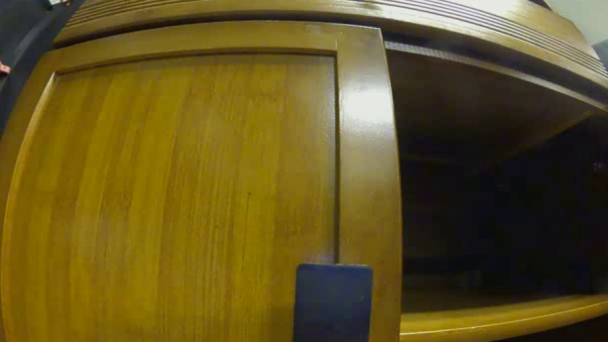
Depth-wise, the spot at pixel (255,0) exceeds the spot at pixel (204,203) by 2in.
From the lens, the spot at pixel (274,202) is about 6in away.
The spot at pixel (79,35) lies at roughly 8in from the camera.
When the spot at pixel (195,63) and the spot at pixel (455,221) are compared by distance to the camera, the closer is the spot at pixel (195,63).
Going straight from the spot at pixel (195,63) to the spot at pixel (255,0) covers 3in.
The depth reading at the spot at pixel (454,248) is 19in.
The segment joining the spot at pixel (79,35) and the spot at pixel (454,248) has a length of 23in.
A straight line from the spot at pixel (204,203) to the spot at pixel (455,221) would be 18in long.
